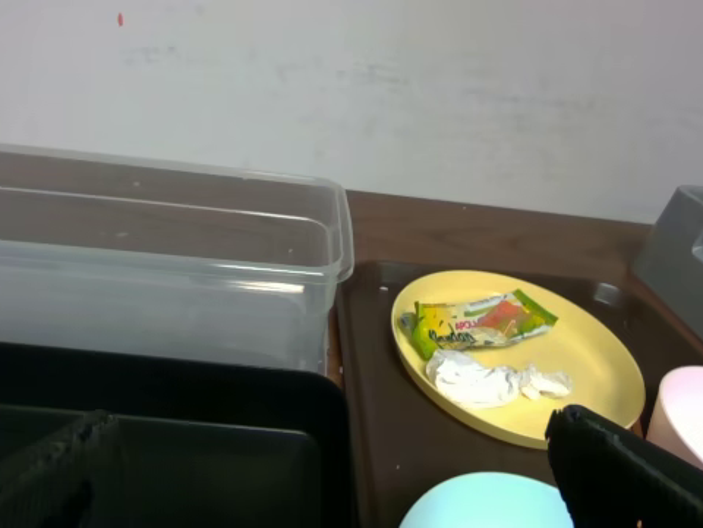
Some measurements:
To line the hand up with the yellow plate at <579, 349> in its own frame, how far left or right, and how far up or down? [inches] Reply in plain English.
The sideways and vertical offset from the gripper's axis to the yellow plate at <579, 349> is 7.7in right and 6.1in down.
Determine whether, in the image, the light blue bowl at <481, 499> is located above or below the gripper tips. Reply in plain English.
The light blue bowl at <481, 499> appears below the gripper tips in the image.
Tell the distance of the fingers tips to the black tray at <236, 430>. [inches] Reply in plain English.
The distance separating the black tray at <236, 430> from the fingertips is 8.0in.
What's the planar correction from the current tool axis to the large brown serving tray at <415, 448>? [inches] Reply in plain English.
The in-plane displacement from the gripper axis to the large brown serving tray at <415, 448> amounts to 2.0in right and 6.0in down.
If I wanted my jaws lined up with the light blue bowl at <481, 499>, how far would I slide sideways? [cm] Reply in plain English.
Lining my fingers up with the light blue bowl at <481, 499> takes a sideways move of 7.1cm right.
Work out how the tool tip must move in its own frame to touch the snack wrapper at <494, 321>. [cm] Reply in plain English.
Using the gripper's own axes, the move from the fingertips to the snack wrapper at <494, 321> is 13.1cm right, 14.1cm down and 25.8cm forward.
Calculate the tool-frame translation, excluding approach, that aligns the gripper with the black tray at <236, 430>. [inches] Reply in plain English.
In the gripper frame, pointing the fingers straight at the black tray at <236, 430> calls for a shift of 2.2in left and 5.5in down.
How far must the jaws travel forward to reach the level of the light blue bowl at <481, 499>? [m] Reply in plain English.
Looking down the gripper's axis, the fingertips are behind the light blue bowl at <481, 499> by 0.083m.
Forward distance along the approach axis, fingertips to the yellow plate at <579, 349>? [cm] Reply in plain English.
To be level with the yellow plate at <579, 349>, the gripper must still advance 23.9cm.
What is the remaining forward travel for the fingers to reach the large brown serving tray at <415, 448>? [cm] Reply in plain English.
Only counting the approach direction, the large brown serving tray at <415, 448> is forward of the fingertip plane by 13.8cm.
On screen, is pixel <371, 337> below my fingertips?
No.
